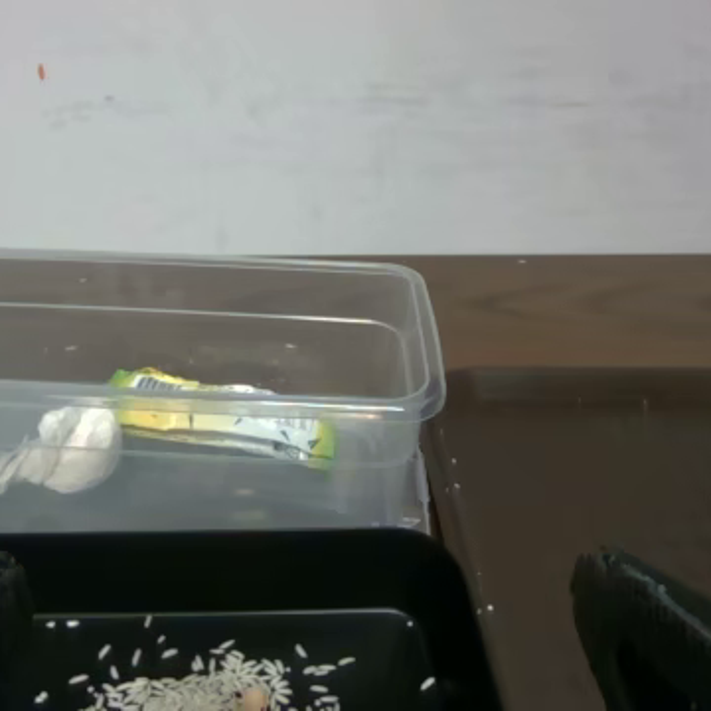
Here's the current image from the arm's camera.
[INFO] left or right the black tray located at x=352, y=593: right
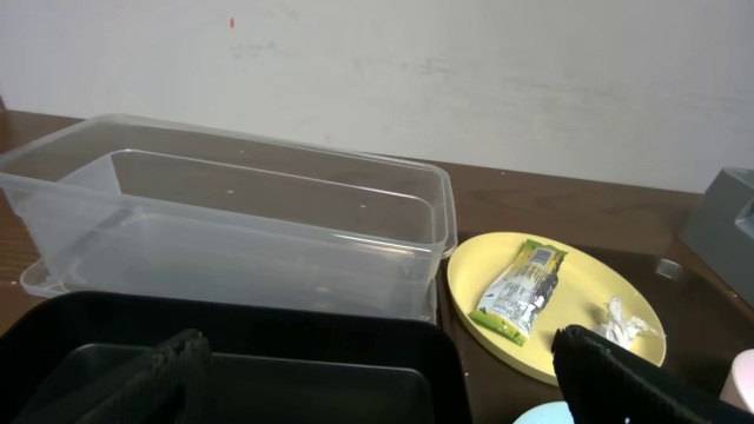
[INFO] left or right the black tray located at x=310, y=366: left
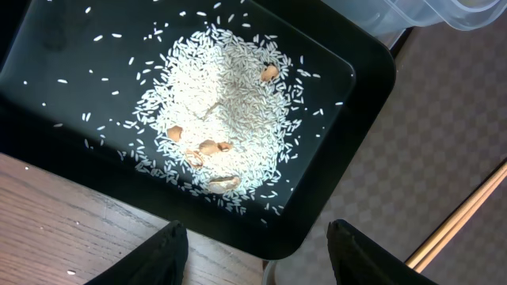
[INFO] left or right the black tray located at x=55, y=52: left
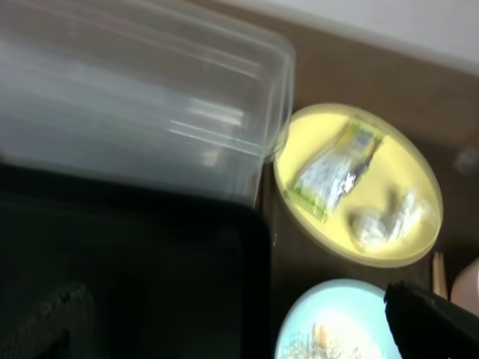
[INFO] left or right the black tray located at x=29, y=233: left
